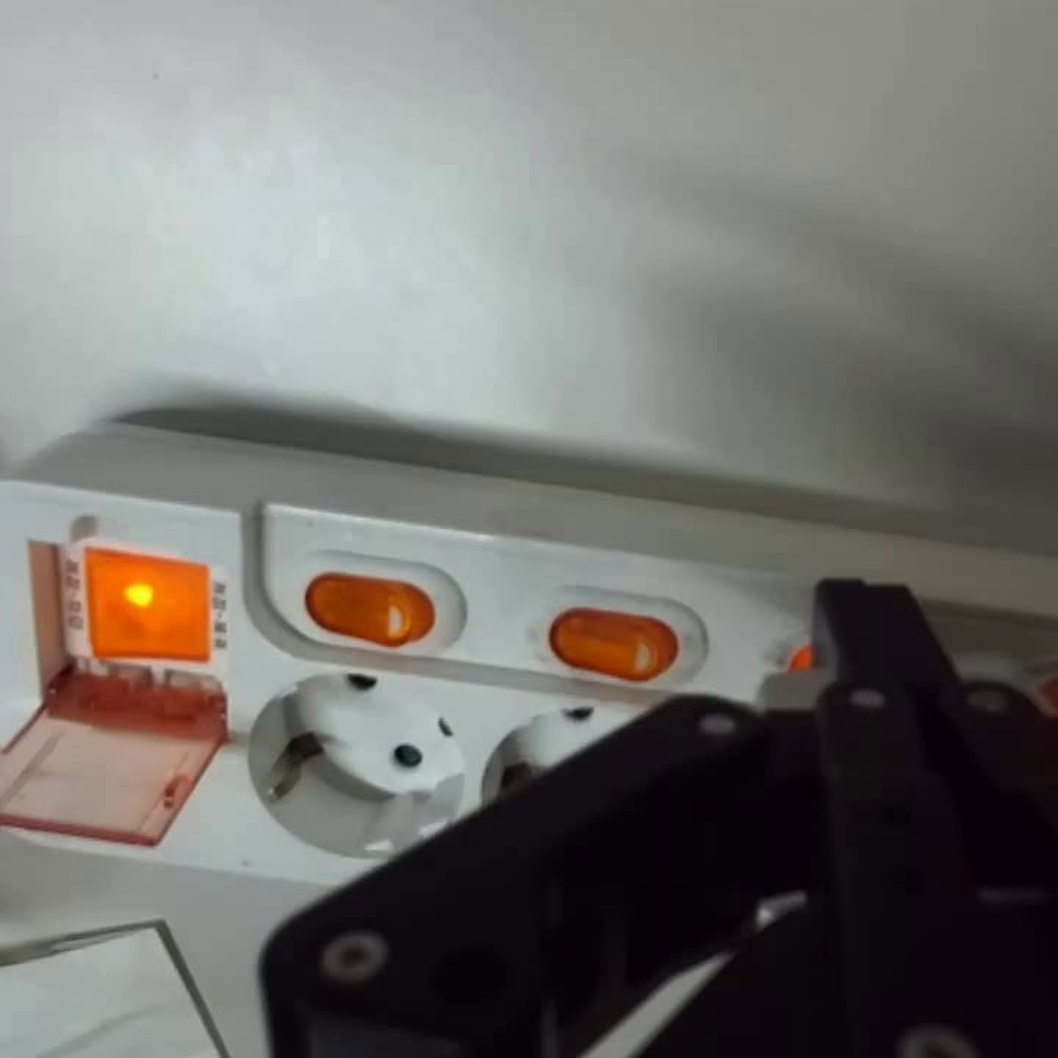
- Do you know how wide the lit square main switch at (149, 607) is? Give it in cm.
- 2.3 centimeters.
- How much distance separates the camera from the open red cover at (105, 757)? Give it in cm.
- 18.2 centimeters.
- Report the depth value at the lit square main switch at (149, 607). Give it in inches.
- 7.3 inches.
